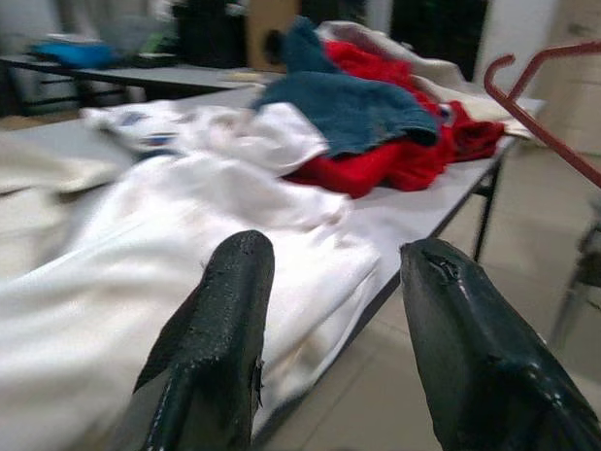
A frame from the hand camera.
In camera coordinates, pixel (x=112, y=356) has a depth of 5 inches.
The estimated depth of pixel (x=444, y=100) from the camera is 26 inches.
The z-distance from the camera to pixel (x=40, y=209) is 13 inches.
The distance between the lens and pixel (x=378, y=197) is 17 inches.
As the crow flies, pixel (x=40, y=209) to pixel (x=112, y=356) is 10 inches.
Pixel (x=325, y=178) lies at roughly 16 inches from the camera.
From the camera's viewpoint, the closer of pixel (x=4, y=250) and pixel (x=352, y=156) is pixel (x=4, y=250).
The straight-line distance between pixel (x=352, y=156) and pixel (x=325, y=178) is 2 inches.
